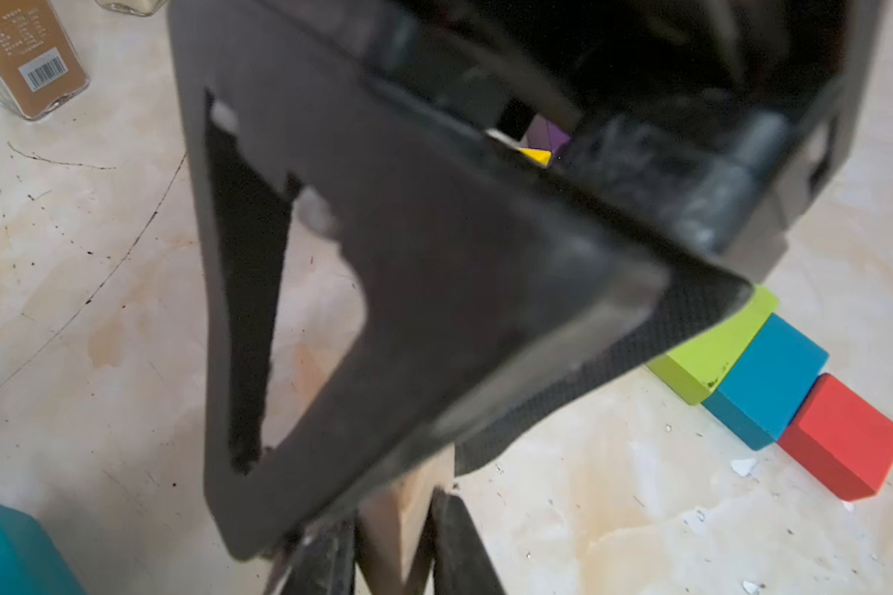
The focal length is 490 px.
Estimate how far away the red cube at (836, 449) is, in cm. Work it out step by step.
Actual span ≈ 3.4 cm
Edge pixels: (816, 476), (871, 404)
Span in the image = sqrt((871 - 816)^2 + (476 - 404)^2) = 91 px
Depth = focal length * actual span / span in the image = 490 * 3.4 / 91 = 18.3 cm
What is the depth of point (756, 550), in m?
0.173
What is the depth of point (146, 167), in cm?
25.7
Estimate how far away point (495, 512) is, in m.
0.176
